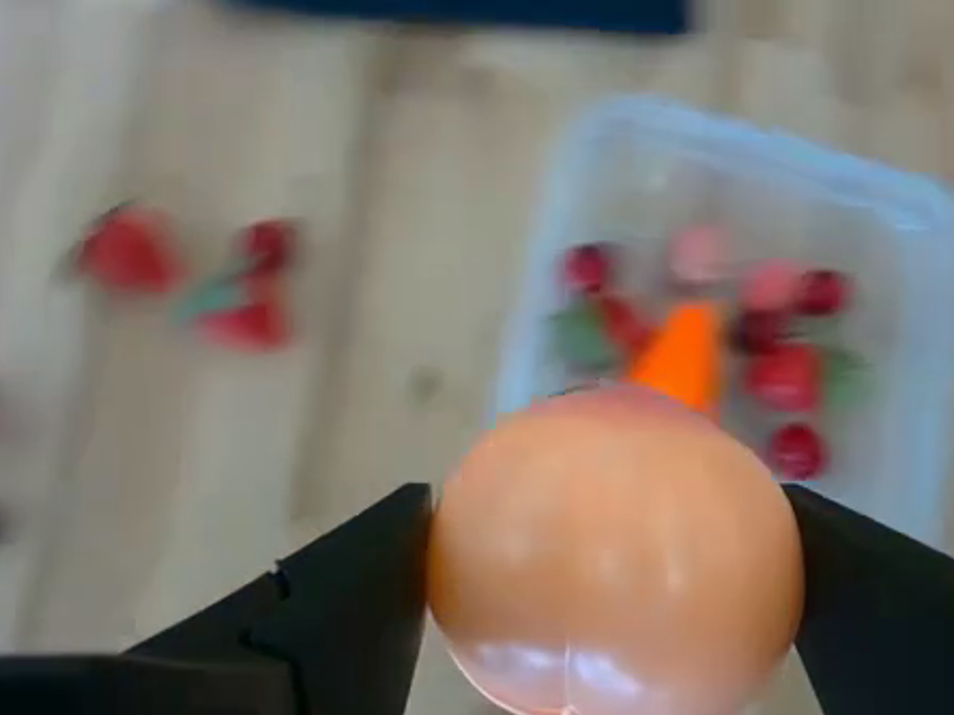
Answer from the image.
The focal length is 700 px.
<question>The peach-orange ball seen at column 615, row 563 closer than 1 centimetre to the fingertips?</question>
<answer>No</answer>
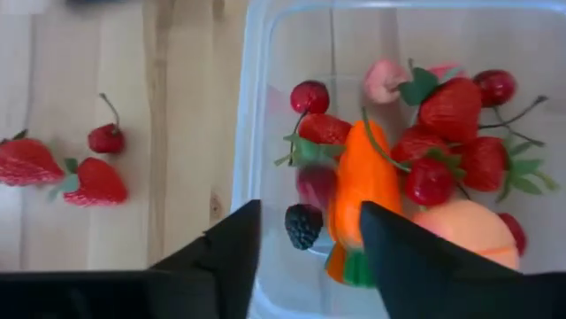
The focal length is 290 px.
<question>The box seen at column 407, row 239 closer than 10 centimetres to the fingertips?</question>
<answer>Yes</answer>
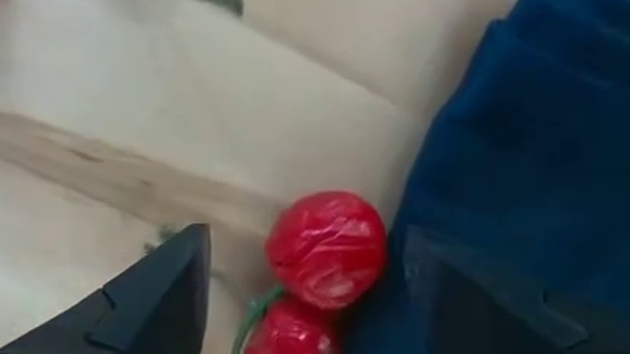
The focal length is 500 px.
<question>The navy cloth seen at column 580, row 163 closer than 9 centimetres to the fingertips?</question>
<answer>Yes</answer>
